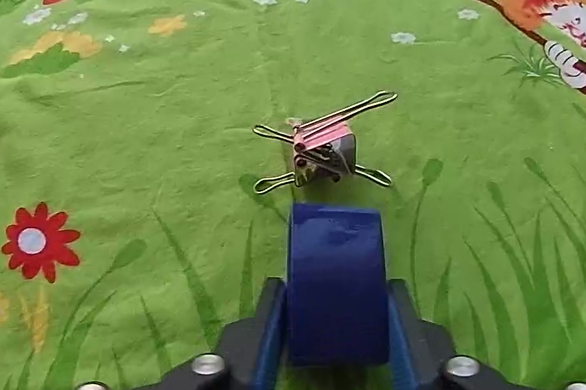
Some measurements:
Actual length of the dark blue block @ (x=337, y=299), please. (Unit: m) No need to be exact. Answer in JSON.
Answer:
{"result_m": 0.05}
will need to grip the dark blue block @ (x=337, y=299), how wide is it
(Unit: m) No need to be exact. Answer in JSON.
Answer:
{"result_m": 0.03}
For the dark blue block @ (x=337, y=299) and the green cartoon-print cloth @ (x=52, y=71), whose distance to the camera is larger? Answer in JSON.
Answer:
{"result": "green cartoon-print cloth"}
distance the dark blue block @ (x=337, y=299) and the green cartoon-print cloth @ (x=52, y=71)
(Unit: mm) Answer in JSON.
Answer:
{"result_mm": 180}
